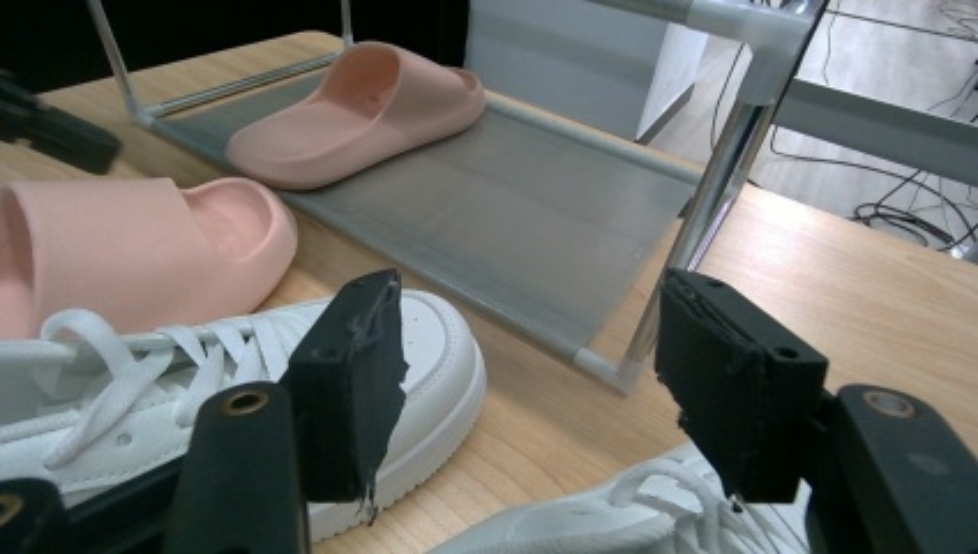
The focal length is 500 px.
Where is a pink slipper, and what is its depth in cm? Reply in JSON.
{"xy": [393, 100], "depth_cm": 41.0}
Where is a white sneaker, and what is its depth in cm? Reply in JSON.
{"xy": [100, 405], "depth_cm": 13.8}
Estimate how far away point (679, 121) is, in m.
2.100
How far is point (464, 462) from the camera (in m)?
0.240
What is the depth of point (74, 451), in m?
0.133
